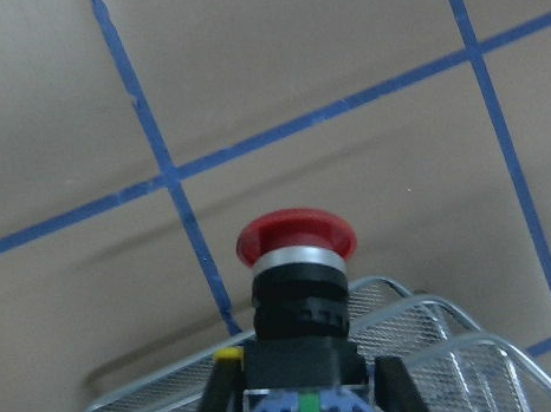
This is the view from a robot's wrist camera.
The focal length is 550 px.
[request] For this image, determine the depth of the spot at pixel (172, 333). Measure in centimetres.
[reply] The camera sees the spot at pixel (172, 333) at a depth of 40.0 centimeters.
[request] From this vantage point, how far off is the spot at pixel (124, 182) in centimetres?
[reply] The z-distance from the camera to the spot at pixel (124, 182) is 38.5 centimeters.
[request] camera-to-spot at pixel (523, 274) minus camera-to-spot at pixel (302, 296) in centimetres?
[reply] From the camera, the spot at pixel (523, 274) is more distant than the spot at pixel (302, 296) by 26.2 centimeters.
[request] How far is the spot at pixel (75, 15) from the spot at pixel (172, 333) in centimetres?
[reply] The spot at pixel (75, 15) and the spot at pixel (172, 333) are 23.3 centimeters apart.
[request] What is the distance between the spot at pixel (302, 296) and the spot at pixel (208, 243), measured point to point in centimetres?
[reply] The segment joining the spot at pixel (302, 296) and the spot at pixel (208, 243) has a length of 23.9 centimeters.
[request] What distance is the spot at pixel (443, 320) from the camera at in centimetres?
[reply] Relative to the camera, the spot at pixel (443, 320) sits at a depth of 41.6 centimeters.
